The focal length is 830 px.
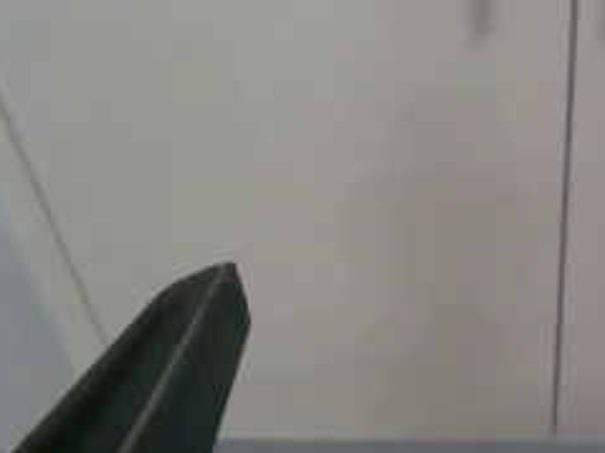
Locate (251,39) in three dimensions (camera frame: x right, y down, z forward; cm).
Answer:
(-2.9, -12.4, 59.3)

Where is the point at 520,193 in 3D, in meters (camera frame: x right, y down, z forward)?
(0.167, -0.027, 0.624)

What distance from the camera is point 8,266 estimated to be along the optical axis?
2.367 ft

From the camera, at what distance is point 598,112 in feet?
1.872

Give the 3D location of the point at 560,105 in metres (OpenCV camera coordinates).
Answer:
(0.183, -0.088, 0.574)

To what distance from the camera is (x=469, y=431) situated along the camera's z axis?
801 mm

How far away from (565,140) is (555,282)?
0.137m

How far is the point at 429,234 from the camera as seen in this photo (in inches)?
26.09

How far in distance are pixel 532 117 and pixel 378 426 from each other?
37.2 cm

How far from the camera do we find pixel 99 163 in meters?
0.674

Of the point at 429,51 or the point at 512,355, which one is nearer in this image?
the point at 429,51

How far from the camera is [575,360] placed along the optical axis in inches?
28.45

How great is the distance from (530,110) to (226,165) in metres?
0.230

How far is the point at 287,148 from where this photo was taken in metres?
0.638

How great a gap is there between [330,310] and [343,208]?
0.110m

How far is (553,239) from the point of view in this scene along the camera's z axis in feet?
2.115

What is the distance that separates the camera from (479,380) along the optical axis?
757mm

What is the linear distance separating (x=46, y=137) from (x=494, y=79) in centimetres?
32.9

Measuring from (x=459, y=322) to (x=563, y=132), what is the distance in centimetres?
20.6
